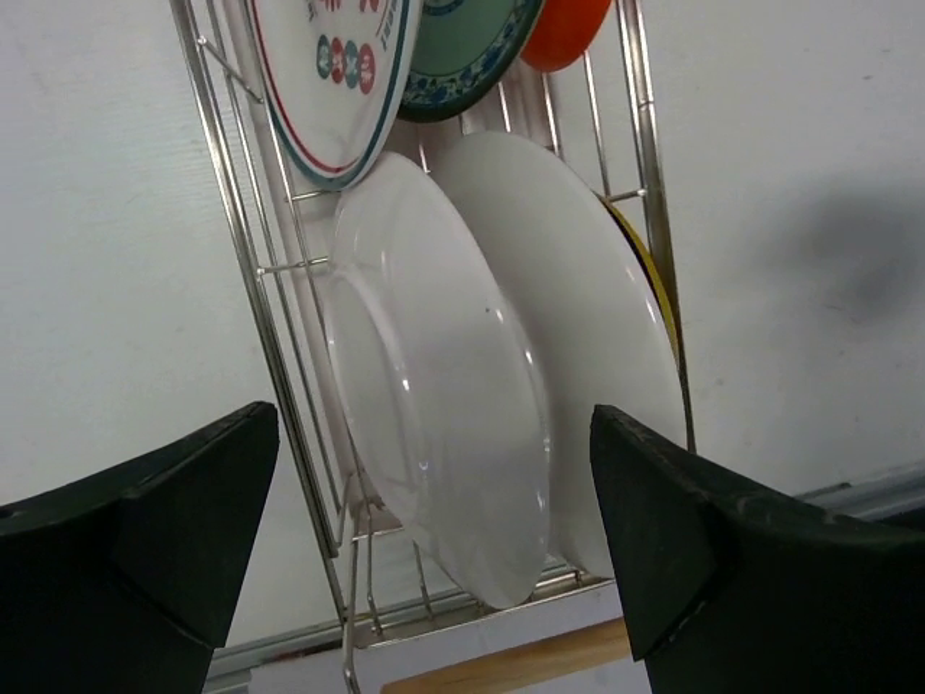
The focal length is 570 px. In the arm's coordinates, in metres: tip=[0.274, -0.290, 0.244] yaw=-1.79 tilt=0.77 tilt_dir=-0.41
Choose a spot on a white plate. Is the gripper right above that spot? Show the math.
White plate: pixel (435, 372)
Going straight down, the gripper lands at: (412, 386)
Offset right in the image ≈ 0.007 m
Offset up in the image ≈ 0.006 m
Image right, in the arm's axes = (cos(yaw), sin(yaw)) = (cos(-1.79), sin(-1.79)) = (-0.217, -0.976)
Image up, in the arm's axes = (-sin(yaw), cos(yaw)) = (0.976, -0.217)
Move = offset right · image right + offset up · image up = 0.007 · (-0.217, -0.976) + 0.006 · (0.976, -0.217) = (0.004, -0.008) m
Goal = tip + move = (0.274, -0.290) + (0.004, -0.008) = (0.278, -0.298) m
Length of the move = √(0.004² + (-0.008)²) = 0.009 m
Lined up (within 0.02 m)? 0.009 < 0.02, so yes
